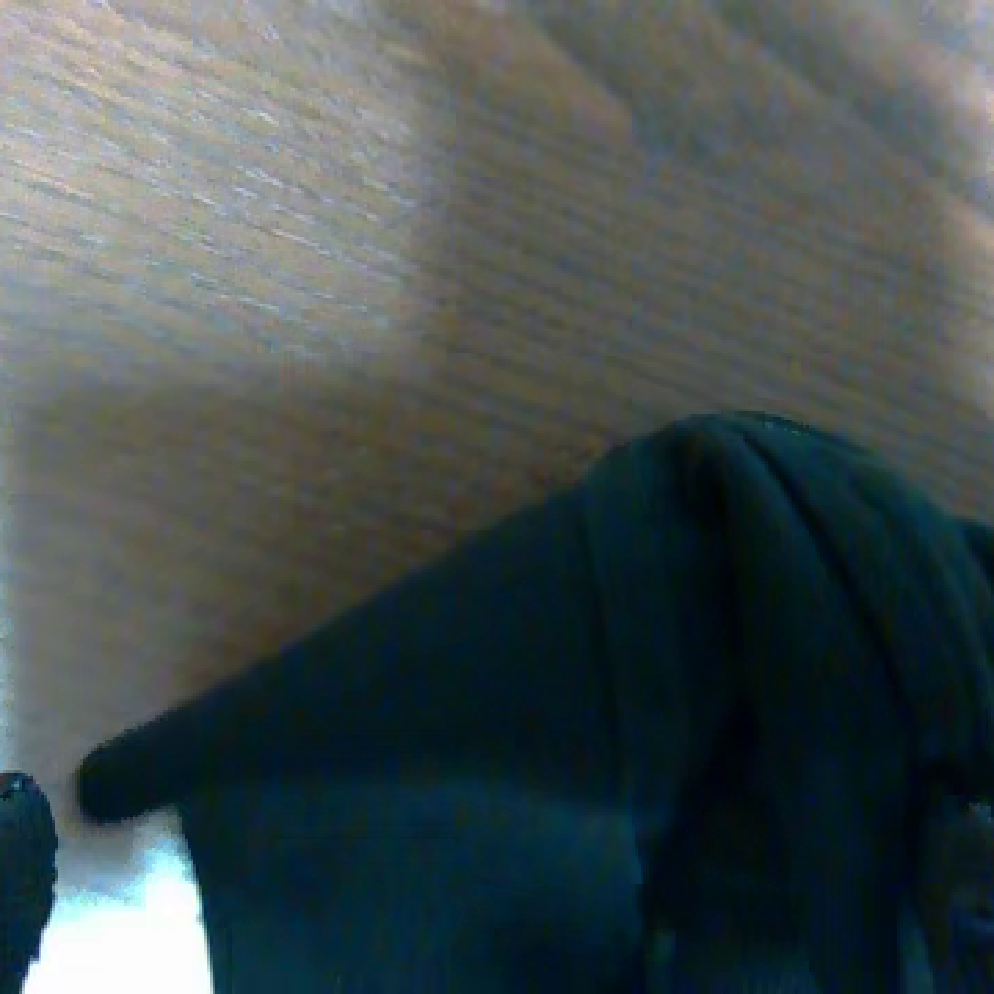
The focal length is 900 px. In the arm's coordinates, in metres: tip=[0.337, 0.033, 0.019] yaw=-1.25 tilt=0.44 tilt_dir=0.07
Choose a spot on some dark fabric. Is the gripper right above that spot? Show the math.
Dark fabric: pixel (561, 782)
Going straight down, the gripper lands at: (439, 766)
Gap right in the picture: about 0.015 m
Gap up in the picture: about -0.002 m
Picture right, in the arm's axes = (cos(yaw), sin(yaw)) = (cos(-1.25), sin(-1.25)) = (0.315, -0.949)
Picture up, in the arm's axes = (-sin(yaw), cos(yaw)) = (0.949, 0.315)
Move = gap right * picture right + gap up * picture up = 0.015 * (0.315, -0.949) + (-0.002) * (0.949, 0.315) = (0.003, -0.015) m
Target = tip + move = (0.337, 0.033) + (0.003, -0.015) = (0.340, 0.018) m
Length of the move = sqrt(0.003^2 + (-0.015)^2) = 0.015 m
Lined up (within 0.02 m)? 0.015 < 0.02, so yes
